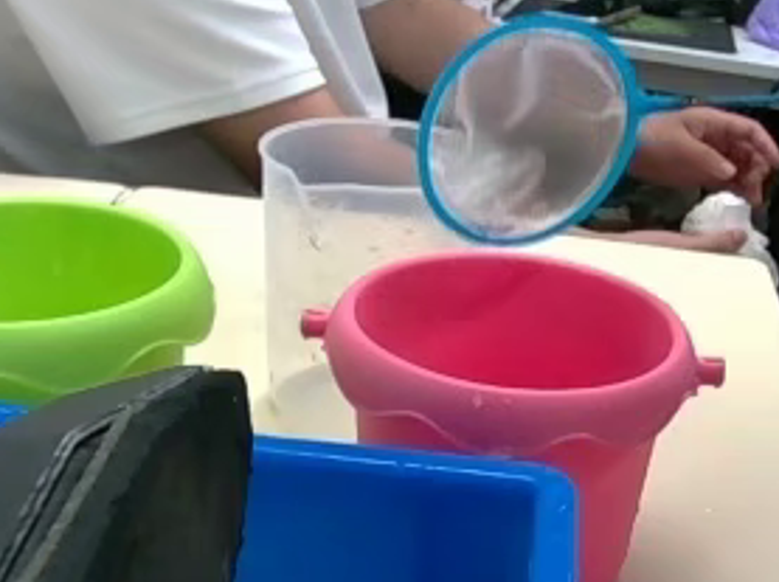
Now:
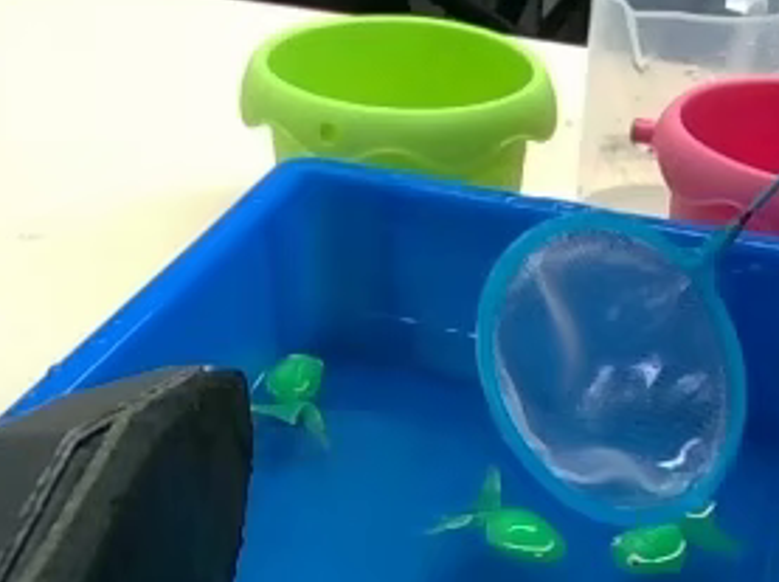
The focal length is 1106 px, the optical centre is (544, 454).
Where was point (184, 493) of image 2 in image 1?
on the gripper
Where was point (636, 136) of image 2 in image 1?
[309, 330]
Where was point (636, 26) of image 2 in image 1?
[308, 201]
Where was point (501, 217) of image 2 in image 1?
hidden
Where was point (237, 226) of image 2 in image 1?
out of view
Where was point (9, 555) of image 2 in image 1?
on the gripper
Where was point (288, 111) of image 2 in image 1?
out of view
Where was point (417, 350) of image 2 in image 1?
out of view
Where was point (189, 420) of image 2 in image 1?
on the gripper
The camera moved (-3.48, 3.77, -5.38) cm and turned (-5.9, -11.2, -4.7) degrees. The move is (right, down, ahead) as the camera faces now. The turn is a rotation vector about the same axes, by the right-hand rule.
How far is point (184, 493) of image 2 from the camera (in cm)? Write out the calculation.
Same point in image 1: it moves with the camera, so can't triangulate
Depth ≈ 7.8 cm
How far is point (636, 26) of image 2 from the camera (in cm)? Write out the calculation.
Same point in image 1: (308, 201)
Lens distortion: small
Corrected for the turn = (308, 201) rotated by (5.9, 11.2, 4.7) degrees = (550, 74)
Parallax in x = 550 - 636 = -86 px
Pixels from centre = 550 - 544 = 6 px
Depth = (focal length × move right - pixels from centre × move ahead) / parallax = (1106 × (-3.48) - 6 × (-5.38)) / (-86) = (-3848.88 - (-32.28)) / (-86) = -3816.6 / (-86) = 44.4 cm
